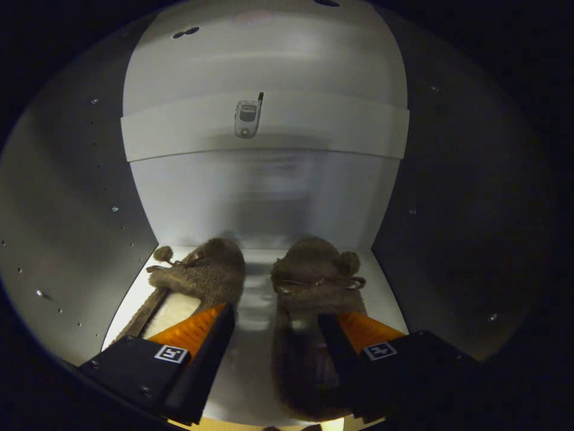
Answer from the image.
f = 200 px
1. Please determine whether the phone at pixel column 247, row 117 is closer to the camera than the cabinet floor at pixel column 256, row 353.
no
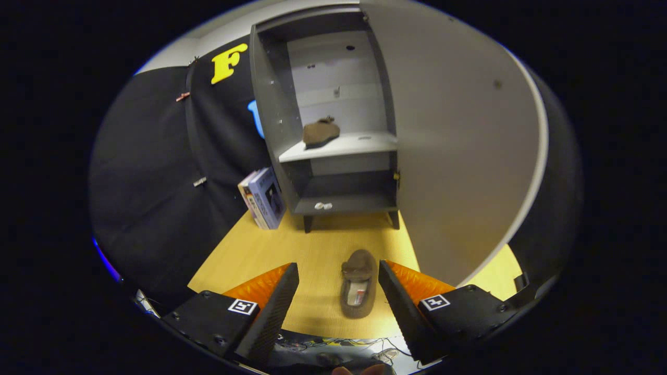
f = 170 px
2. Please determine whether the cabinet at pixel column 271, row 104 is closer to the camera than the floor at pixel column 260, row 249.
yes
